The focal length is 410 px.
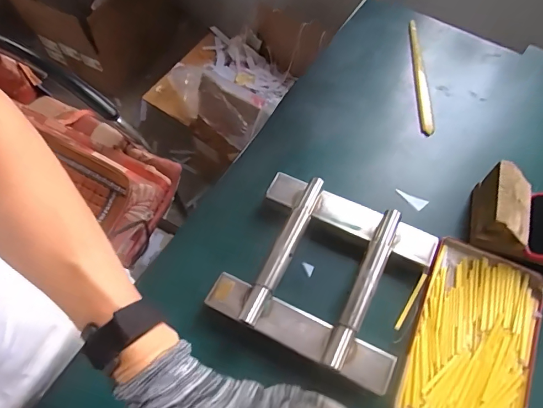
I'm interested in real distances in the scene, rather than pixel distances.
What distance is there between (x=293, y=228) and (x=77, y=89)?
51.7 cm

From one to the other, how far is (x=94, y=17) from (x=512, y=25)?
1.34 metres

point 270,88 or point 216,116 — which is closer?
point 216,116

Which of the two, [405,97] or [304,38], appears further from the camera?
[304,38]

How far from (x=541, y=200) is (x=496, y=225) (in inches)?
3.24

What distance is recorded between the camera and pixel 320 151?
529 millimetres

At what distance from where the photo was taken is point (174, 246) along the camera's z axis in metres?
0.46

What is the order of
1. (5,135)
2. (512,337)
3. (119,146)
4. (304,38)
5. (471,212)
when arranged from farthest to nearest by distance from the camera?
(304,38) → (119,146) → (471,212) → (512,337) → (5,135)

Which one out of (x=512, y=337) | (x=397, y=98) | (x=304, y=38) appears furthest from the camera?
(x=304, y=38)

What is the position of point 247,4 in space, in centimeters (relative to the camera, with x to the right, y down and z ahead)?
(-7.5, -62.5, 127.0)

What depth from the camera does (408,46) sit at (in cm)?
62.8

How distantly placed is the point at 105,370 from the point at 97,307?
0.144ft

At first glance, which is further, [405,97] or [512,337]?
[405,97]

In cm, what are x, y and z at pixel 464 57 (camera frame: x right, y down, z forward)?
(29.8, -22.6, 62.5)

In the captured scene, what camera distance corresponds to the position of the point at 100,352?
277 mm

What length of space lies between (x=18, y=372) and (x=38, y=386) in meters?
0.04

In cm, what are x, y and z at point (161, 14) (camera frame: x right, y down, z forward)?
(-39.8, -68.6, 147.3)

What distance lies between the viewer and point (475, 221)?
470 millimetres

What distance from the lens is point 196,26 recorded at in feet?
4.72

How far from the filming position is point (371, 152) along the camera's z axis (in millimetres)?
525

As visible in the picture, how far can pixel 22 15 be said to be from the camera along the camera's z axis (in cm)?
131.1

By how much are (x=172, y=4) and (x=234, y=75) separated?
0.51 meters

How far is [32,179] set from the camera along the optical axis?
0.28m
